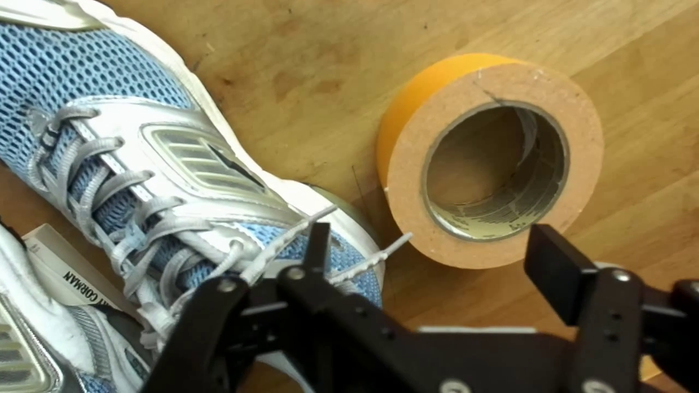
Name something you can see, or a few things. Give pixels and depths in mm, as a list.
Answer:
- yellow tape roll [491,251]: 236 mm

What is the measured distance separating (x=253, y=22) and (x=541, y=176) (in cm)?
18.7

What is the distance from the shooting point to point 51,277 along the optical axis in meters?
0.22

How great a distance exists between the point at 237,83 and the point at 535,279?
18.4cm

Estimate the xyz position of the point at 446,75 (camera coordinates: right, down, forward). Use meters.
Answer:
(0.048, -0.062, 0.204)

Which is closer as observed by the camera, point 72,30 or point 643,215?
point 72,30

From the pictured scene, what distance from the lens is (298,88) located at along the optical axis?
0.23m

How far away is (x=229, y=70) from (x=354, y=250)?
0.405ft

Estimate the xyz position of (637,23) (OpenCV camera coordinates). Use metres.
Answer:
(0.167, -0.103, 0.235)

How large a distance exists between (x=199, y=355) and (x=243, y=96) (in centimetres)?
17.8

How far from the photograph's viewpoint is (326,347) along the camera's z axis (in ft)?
0.32

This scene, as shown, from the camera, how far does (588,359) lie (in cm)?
7.6

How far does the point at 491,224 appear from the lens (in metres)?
0.25

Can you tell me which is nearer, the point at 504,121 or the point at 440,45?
the point at 440,45

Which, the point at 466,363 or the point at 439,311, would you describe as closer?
the point at 466,363

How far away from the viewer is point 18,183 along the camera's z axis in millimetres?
243

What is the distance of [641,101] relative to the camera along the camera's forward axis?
0.26m

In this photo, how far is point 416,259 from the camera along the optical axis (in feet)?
0.96
